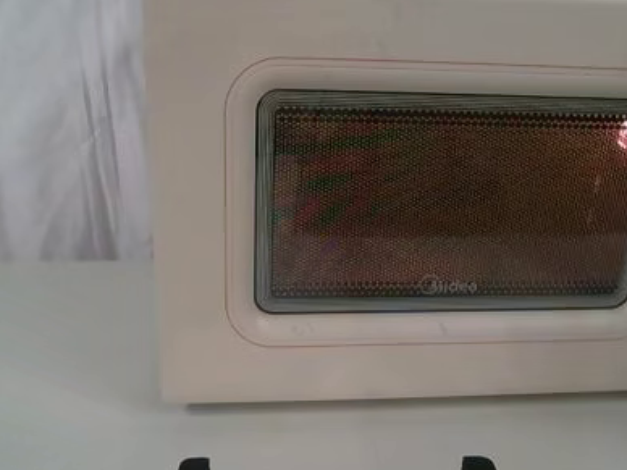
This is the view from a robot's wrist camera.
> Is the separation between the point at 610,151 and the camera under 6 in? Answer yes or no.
no
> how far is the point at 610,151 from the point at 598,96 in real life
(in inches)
1.3
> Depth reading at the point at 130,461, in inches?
14.0
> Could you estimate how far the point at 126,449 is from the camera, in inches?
14.4
